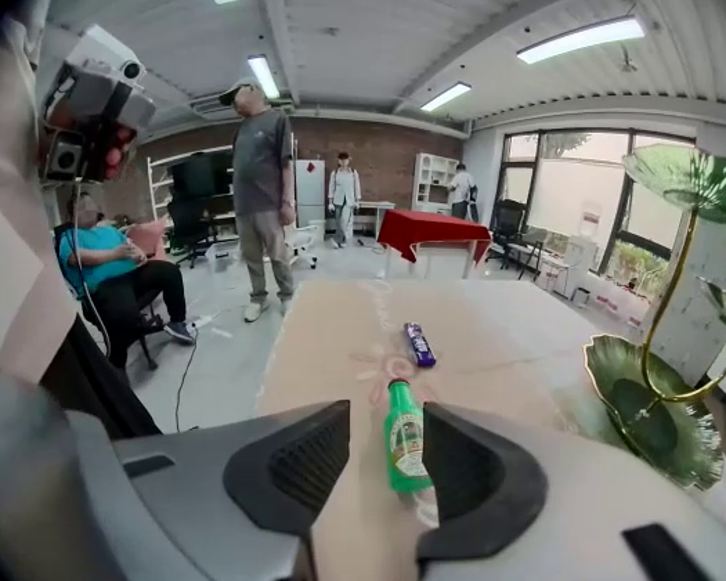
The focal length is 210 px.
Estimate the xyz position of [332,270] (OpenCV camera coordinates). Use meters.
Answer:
(-0.384, -0.253, 2.639)

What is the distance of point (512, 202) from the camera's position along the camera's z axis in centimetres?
309.8

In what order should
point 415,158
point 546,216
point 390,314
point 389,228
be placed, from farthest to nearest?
point 415,158
point 546,216
point 389,228
point 390,314

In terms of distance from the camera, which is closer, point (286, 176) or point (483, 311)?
point (483, 311)

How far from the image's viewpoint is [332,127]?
3807 millimetres

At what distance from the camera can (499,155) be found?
11.576 feet

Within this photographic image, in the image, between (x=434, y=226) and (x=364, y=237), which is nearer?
(x=434, y=226)

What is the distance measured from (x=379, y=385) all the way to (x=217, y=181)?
4.820m

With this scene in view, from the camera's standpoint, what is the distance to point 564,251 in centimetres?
255.1

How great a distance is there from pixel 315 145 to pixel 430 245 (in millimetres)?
3904

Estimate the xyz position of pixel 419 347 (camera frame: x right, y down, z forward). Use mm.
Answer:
(68, 70, 241)

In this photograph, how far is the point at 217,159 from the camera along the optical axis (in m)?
3.273

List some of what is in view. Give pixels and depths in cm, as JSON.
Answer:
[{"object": "purple wrapped bar", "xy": [419, 345], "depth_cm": 24.6}, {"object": "green bottle", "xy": [403, 441], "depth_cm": 12.1}, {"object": "red-covered table", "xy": [434, 231], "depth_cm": 137.8}]

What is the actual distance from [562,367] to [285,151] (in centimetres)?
154.6

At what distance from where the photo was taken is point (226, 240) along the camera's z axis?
3.919 m

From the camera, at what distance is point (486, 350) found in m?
0.246

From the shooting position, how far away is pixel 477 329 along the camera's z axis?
290mm

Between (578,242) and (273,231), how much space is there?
3.371 m
